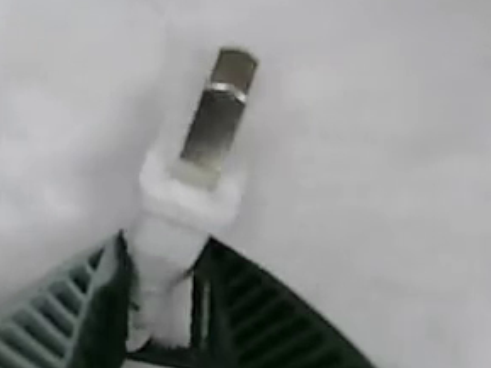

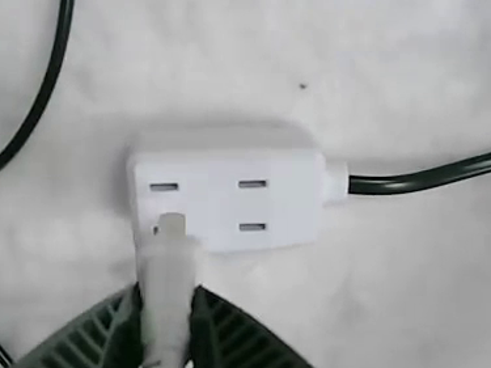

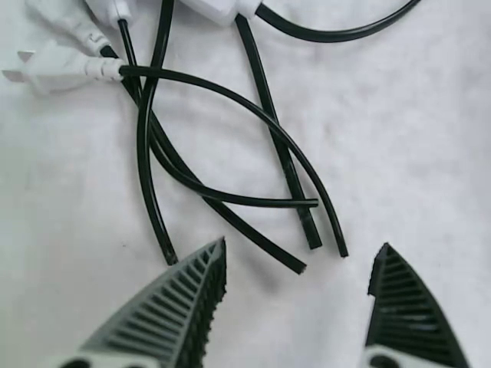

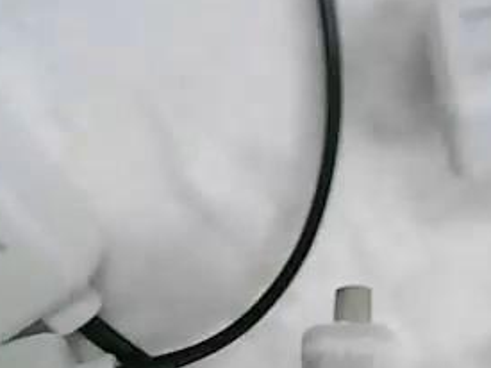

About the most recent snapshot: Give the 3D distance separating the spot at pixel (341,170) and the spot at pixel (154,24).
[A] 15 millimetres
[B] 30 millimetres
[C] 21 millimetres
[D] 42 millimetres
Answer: [D] 42 millimetres
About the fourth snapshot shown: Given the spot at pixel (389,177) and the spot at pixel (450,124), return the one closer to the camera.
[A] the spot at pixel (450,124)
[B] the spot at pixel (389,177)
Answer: [A] the spot at pixel (450,124)
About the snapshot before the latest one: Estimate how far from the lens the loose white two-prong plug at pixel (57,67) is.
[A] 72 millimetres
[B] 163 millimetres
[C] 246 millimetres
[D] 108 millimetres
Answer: [B] 163 millimetres
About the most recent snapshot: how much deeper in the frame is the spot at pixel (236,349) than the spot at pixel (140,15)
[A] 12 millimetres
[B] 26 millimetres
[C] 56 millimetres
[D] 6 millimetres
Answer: [B] 26 millimetres
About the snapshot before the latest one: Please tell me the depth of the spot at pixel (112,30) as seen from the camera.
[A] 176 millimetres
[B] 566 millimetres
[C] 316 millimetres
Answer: [A] 176 millimetres
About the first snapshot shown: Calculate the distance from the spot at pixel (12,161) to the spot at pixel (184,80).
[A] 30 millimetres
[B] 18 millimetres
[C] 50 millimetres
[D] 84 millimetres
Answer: [A] 30 millimetres
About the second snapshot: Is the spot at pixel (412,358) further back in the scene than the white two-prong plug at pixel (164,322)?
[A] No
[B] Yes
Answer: [B] Yes
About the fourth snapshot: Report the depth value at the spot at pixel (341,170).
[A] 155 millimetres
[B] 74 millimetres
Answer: [A] 155 millimetres
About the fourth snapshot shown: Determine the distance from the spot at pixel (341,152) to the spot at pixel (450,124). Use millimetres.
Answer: 28 millimetres.
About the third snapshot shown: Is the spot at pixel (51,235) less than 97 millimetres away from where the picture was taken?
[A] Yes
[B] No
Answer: [B] No
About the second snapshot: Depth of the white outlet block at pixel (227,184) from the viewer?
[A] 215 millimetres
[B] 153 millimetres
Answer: [B] 153 millimetres
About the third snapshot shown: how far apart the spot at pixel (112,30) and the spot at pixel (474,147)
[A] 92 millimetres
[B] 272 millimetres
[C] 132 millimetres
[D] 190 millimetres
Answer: [D] 190 millimetres
